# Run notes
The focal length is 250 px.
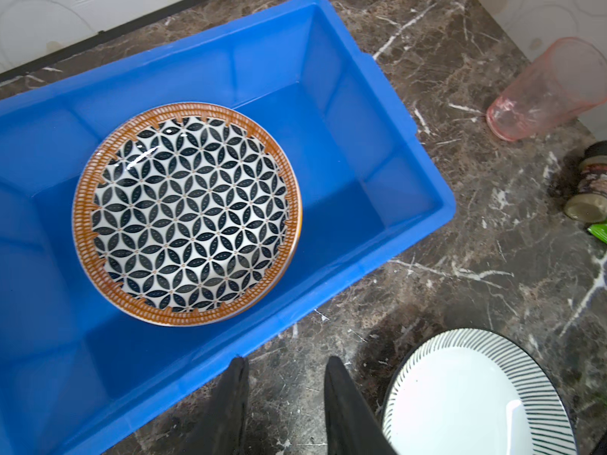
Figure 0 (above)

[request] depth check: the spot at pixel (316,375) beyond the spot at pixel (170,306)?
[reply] Yes.
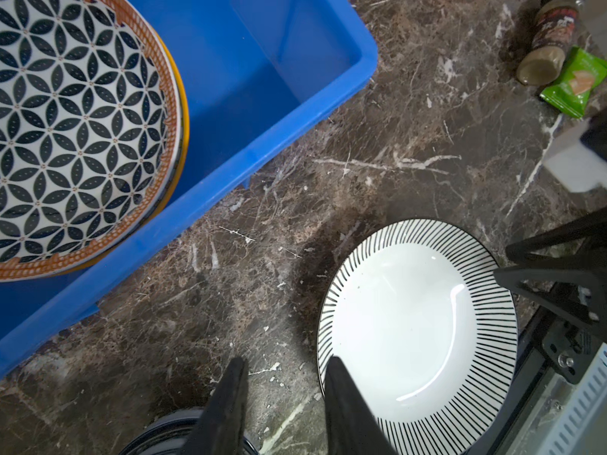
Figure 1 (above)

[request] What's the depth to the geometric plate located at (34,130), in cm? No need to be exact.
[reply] Around 17 centimeters.
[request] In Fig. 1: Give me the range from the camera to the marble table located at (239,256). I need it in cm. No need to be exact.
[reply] Around 23 centimeters.
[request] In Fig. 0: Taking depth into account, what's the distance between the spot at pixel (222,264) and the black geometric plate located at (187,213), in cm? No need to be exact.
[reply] Around 6 centimeters.
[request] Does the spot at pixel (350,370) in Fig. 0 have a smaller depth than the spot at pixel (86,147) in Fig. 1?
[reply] No.
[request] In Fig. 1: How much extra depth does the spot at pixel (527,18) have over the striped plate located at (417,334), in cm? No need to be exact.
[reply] Around 7 centimeters.
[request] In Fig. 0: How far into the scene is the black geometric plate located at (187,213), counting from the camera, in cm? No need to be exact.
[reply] Around 26 centimeters.
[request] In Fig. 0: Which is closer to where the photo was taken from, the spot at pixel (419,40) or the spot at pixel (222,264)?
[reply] The spot at pixel (222,264).
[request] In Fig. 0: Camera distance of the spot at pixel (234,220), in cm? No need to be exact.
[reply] Around 26 centimeters.
